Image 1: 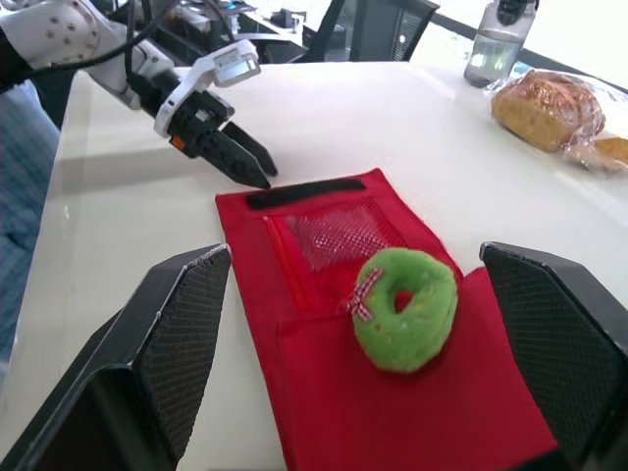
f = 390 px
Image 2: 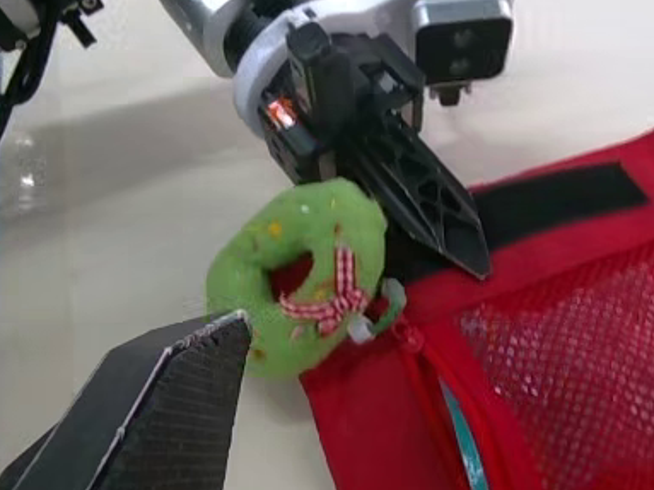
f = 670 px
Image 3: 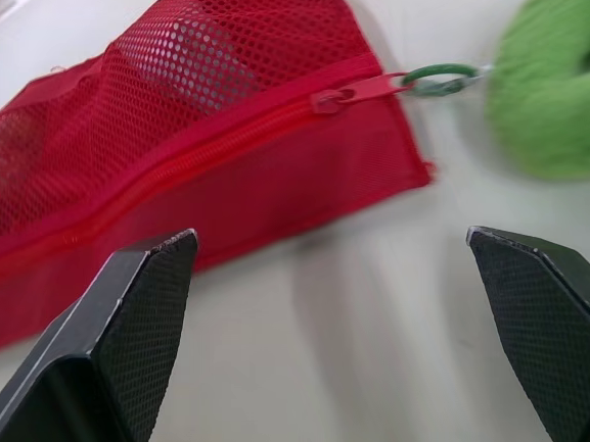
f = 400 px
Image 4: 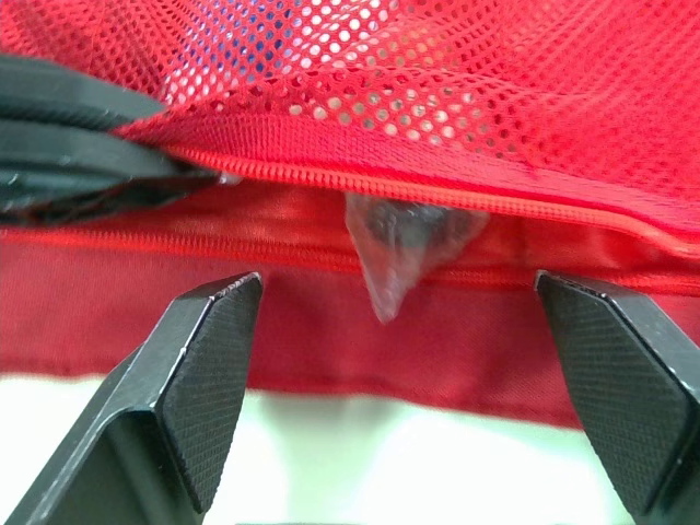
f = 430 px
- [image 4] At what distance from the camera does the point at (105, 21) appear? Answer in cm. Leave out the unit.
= 11.8
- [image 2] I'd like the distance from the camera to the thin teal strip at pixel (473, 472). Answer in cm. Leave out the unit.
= 20.1
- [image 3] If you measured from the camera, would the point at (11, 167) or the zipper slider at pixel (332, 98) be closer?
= zipper slider at pixel (332, 98)
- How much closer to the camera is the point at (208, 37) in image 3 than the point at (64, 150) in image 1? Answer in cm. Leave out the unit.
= 27.5
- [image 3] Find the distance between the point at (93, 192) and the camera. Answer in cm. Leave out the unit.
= 15.1
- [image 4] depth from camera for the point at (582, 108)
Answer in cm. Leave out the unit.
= 10.3
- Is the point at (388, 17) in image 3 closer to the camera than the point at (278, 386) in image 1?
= yep
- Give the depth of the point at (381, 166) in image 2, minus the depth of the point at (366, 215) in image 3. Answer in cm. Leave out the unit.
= 12.2
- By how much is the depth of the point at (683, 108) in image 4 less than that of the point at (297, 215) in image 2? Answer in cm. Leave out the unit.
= 12.8
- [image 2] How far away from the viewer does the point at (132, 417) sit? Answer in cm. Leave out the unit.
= 6.7
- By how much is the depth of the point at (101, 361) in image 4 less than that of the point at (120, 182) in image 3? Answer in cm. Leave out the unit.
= 3.3
